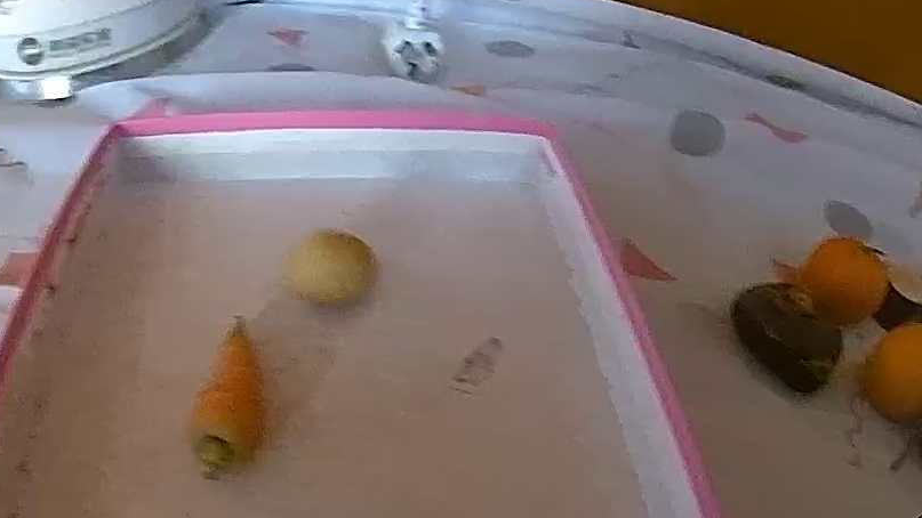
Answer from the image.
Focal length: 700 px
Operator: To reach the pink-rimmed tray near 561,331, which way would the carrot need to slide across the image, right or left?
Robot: Right.
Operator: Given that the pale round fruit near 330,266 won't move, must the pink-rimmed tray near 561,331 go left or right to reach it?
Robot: Left.
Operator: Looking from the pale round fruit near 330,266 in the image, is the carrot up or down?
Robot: Down.
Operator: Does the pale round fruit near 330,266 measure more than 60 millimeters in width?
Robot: No.
